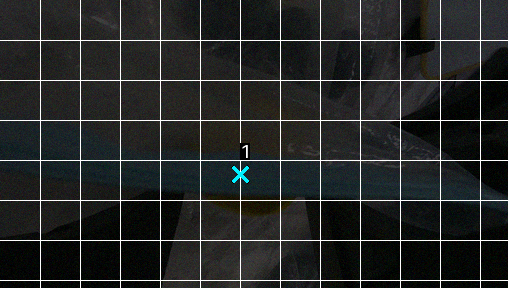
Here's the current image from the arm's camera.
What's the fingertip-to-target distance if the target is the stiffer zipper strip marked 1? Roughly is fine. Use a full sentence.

The gap between the jaw tips and the stiffer zipper strip marked 1 is about 3 cm.

